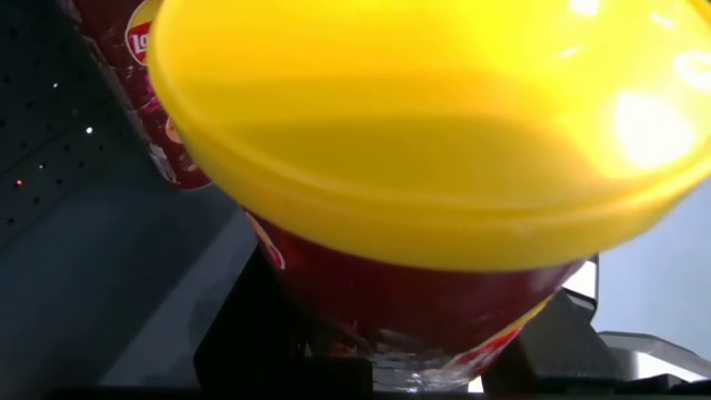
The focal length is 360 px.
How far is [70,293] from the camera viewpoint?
28.4 centimetres

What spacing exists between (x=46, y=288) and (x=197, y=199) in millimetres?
134

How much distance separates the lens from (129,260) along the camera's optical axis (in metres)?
0.307

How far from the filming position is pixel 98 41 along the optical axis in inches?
9.36

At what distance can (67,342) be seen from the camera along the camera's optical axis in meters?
0.263

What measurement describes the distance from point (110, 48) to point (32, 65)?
3.85 inches

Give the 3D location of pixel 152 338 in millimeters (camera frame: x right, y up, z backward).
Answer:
(-155, -101, -273)

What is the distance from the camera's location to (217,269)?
312 mm

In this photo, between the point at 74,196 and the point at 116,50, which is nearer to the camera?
the point at 116,50

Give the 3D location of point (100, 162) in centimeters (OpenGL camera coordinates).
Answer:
(-25.7, 4.3, -35.9)

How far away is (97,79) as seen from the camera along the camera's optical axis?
0.334 m

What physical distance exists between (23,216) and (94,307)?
112 millimetres

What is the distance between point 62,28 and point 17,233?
0.580ft

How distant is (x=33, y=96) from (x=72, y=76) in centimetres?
3.6

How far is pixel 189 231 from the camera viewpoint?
0.331 m

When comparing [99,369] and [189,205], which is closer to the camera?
[99,369]

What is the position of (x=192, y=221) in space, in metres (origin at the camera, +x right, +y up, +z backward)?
(-0.154, -0.015, -0.338)

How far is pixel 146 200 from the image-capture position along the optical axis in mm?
344

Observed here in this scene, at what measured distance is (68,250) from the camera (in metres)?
0.304

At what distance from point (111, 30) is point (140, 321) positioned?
209 millimetres
